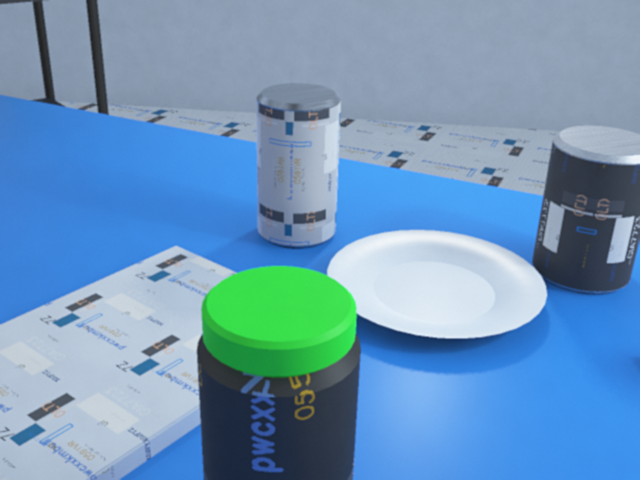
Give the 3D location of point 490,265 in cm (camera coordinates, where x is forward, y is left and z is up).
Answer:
(58.8, -13.1, -2.0)

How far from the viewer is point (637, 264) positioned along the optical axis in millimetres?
617

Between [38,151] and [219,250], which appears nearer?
[219,250]

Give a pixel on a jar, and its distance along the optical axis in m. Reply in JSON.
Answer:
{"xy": [278, 377], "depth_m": 0.265}

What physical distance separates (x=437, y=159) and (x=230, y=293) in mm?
2549

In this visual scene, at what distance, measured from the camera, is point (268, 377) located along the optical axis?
10.45 inches

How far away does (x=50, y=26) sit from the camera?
314.6 centimetres

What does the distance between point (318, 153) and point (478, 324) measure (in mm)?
181

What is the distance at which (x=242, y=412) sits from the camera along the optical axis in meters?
0.269

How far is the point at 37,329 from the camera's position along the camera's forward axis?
48.7 centimetres

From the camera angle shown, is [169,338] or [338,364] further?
[169,338]

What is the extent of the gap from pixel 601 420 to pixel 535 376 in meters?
0.050

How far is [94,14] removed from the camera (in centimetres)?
131.1

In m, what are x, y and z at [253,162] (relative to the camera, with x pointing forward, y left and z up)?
(0.798, 0.069, 0.081)

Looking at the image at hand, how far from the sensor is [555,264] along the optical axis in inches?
22.46

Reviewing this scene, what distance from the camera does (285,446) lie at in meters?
0.273

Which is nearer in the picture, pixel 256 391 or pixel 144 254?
pixel 256 391

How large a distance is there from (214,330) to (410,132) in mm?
2839
